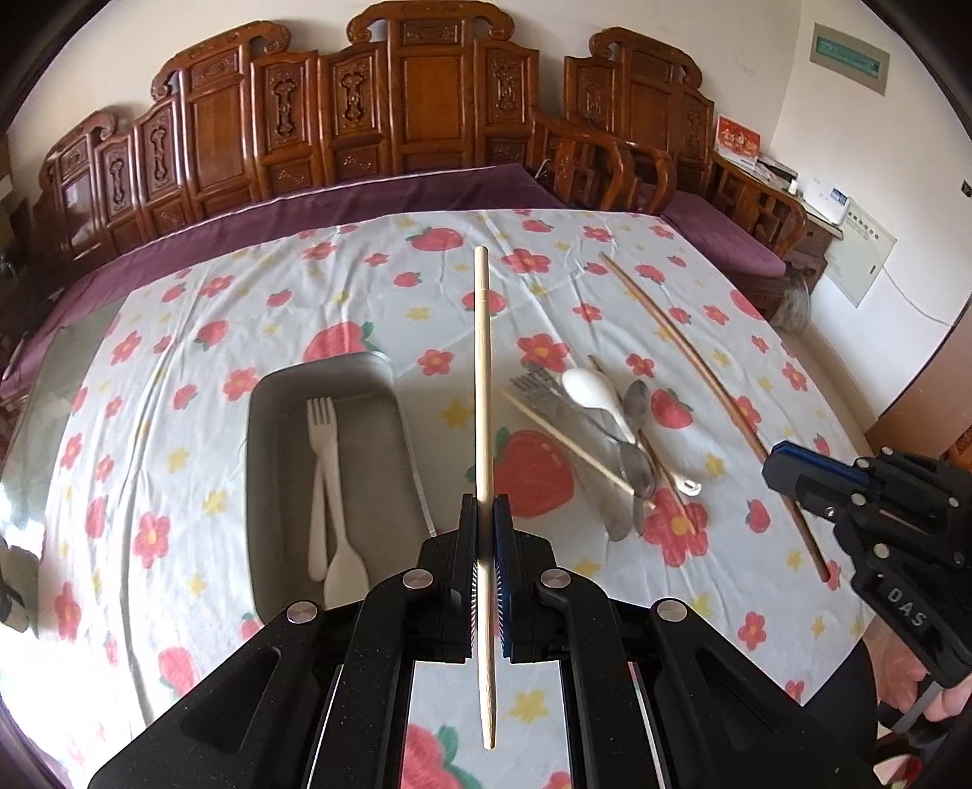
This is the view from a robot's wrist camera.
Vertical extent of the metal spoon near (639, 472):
1.6 cm.
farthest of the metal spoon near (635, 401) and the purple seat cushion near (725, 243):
The purple seat cushion.
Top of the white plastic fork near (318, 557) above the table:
2.2 cm.
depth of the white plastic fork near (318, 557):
23.4 cm.
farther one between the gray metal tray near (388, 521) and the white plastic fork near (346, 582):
The gray metal tray.
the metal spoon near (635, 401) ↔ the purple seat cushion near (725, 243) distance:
91.0 cm.
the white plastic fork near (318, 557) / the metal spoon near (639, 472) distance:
26.2 cm.
